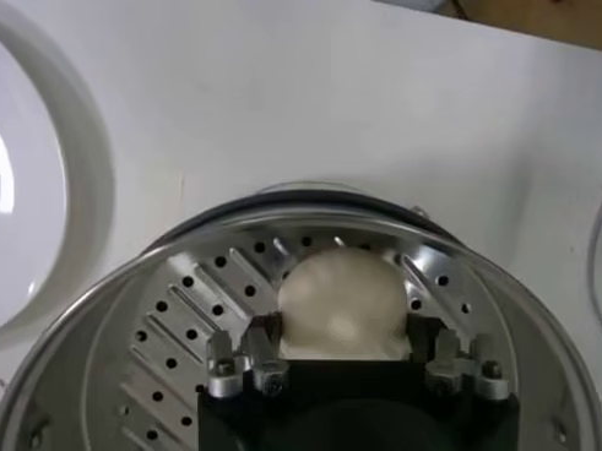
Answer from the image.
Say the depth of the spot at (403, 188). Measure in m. It's 0.384 m away.
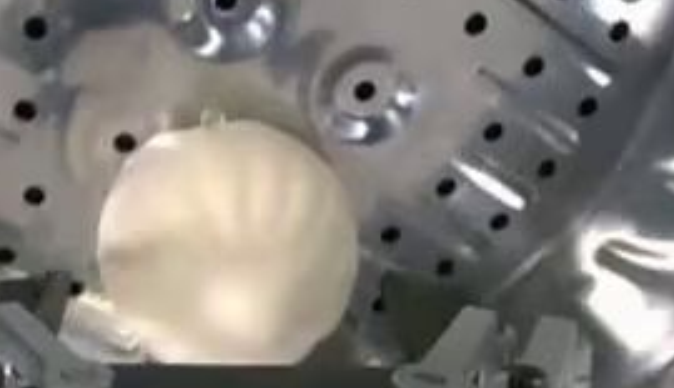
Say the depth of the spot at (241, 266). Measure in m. It's 0.220 m away.
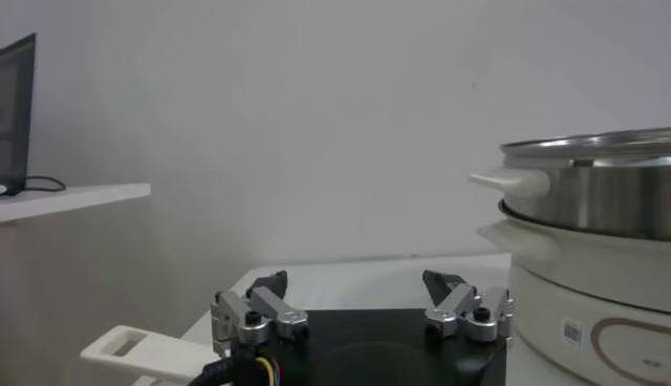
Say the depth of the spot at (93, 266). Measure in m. It's 0.786 m away.
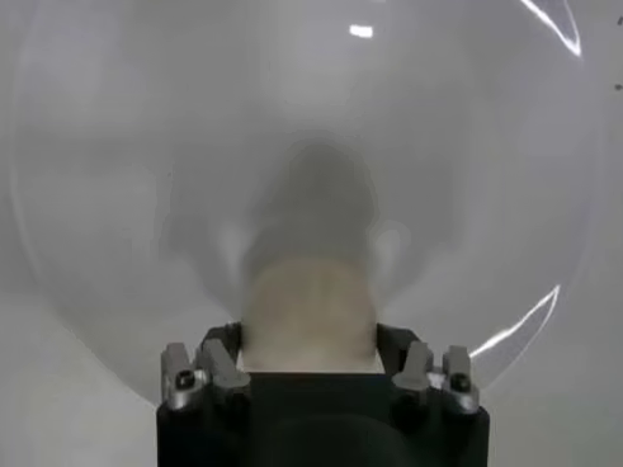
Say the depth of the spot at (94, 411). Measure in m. It's 0.236 m away.
